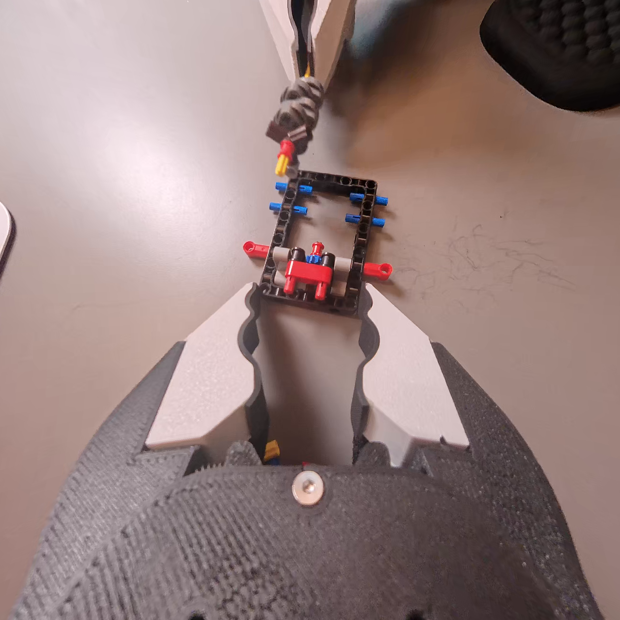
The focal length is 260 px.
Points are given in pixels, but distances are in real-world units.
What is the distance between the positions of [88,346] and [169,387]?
11.0 cm

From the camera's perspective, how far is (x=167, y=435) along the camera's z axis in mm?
63

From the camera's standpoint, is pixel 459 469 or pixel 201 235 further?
pixel 201 235

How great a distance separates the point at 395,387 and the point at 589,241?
0.616ft

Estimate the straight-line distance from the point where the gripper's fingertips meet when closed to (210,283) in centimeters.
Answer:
6.0

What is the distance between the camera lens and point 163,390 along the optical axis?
7.3cm

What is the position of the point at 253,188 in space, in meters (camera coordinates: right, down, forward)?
(-0.038, -0.082, 0.175)

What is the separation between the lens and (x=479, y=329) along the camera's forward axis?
5.88 inches

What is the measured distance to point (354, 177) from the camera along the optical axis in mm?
165

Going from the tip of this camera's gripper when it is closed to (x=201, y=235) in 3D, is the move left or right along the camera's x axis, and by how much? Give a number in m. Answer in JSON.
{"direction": "left", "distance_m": 0.069}

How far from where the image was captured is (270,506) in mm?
47

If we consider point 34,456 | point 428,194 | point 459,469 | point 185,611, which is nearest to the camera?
point 185,611

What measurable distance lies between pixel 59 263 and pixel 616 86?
1.269 feet

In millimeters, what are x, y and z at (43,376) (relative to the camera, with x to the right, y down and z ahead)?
(-145, 36, 141)

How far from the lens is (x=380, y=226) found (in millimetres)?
160

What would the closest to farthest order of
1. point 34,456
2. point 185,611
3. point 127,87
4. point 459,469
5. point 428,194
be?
point 185,611, point 459,469, point 34,456, point 428,194, point 127,87

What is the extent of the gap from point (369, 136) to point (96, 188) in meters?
0.190

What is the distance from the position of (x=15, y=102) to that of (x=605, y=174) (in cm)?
42.4

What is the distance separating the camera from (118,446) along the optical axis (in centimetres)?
6.0

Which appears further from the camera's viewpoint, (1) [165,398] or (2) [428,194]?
(2) [428,194]

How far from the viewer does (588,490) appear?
0.419 feet

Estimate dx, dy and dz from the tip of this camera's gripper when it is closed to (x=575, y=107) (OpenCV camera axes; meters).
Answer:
(0.192, -0.133, 0.036)

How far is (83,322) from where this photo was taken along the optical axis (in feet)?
0.490

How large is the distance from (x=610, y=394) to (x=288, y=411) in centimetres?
17.3

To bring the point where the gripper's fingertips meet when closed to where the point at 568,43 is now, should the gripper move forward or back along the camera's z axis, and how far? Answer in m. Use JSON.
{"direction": "forward", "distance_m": 0.031}

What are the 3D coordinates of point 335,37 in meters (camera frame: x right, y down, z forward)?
(0.013, -0.143, 0.137)

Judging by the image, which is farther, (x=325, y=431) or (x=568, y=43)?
(x=568, y=43)
